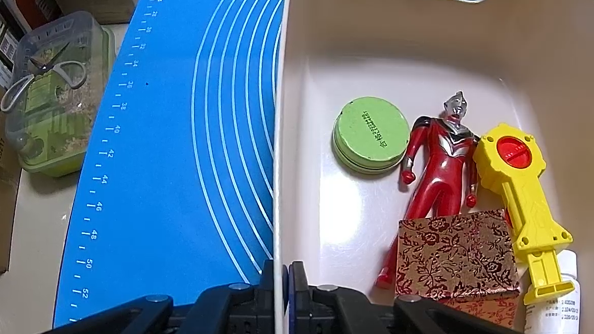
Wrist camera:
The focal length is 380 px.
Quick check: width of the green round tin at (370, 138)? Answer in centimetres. From the image, the width of the green round tin at (370, 138) is estimated at 4.8 centimetres.
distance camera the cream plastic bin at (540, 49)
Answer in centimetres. The estimated depth of the cream plastic bin at (540, 49) from the camera is 22.8 centimetres.
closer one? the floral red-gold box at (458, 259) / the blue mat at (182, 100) From the camera's viewpoint, the closer of the floral red-gold box at (458, 259) and the blue mat at (182, 100) is the floral red-gold box.
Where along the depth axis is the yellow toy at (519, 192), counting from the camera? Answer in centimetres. The yellow toy at (519, 192) lies at roughly 19.2 centimetres from the camera.
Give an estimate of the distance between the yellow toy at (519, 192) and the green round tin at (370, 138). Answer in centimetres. Taking depth into account, the yellow toy at (519, 192) and the green round tin at (370, 138) are 9.8 centimetres apart.
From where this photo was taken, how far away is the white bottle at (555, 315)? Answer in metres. The range from the camera to the white bottle at (555, 315) is 0.175 metres.
